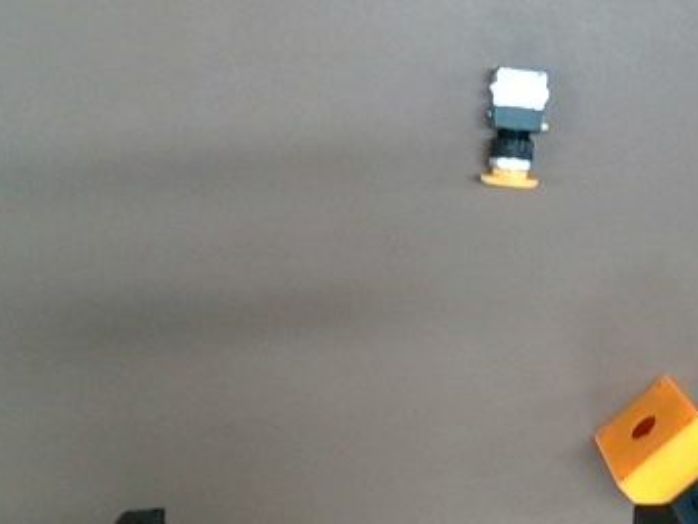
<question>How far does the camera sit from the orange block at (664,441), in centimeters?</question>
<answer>50.7 cm from the camera.</answer>
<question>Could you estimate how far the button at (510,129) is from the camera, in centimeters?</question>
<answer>It's about 51.2 cm away.</answer>
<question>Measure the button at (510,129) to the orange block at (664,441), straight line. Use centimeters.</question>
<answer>Around 23.1 cm.</answer>
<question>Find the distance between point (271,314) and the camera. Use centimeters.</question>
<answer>57.8 cm or so.</answer>
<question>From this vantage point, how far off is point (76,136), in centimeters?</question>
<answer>About 56.0 cm.</answer>
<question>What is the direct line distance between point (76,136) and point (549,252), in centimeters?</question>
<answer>It's about 33.5 cm.</answer>
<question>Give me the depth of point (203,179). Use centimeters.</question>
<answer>Approximately 56.0 cm.</answer>
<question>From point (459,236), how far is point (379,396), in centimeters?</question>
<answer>Around 13.2 cm.</answer>
